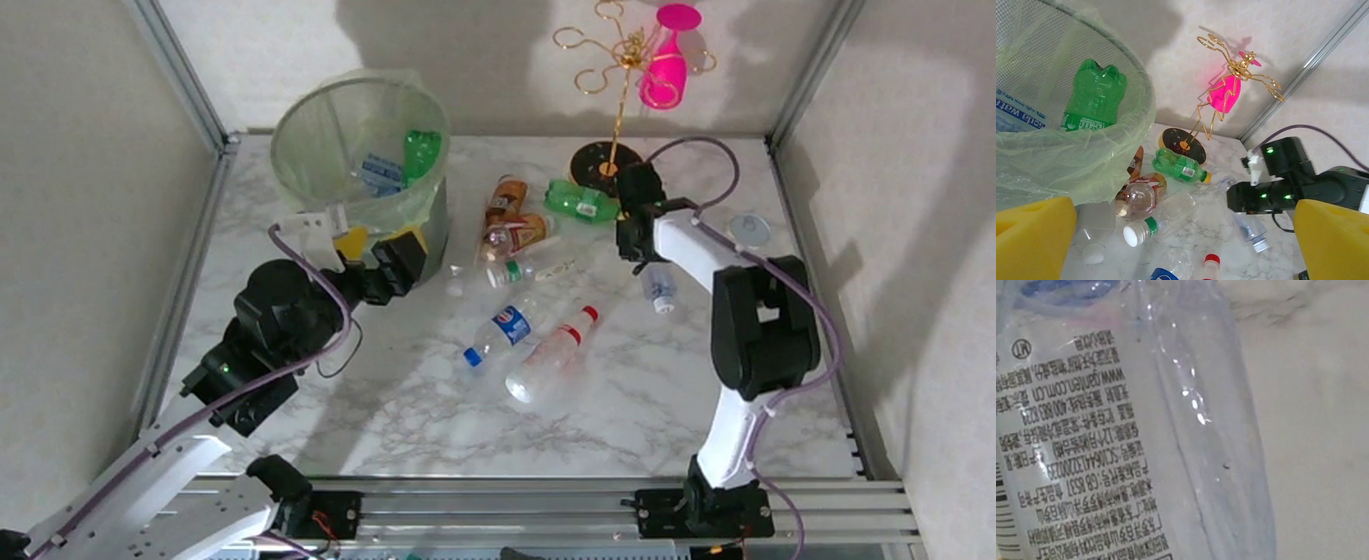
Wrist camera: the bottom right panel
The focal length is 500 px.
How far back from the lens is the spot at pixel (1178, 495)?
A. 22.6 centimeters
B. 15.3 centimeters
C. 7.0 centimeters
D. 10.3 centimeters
C
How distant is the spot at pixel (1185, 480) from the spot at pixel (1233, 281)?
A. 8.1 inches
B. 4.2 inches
B
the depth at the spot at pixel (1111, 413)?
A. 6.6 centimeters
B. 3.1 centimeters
A
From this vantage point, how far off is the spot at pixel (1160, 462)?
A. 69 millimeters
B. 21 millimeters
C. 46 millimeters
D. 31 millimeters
A
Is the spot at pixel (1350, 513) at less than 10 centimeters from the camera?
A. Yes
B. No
B
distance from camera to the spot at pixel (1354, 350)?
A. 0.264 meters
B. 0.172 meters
B
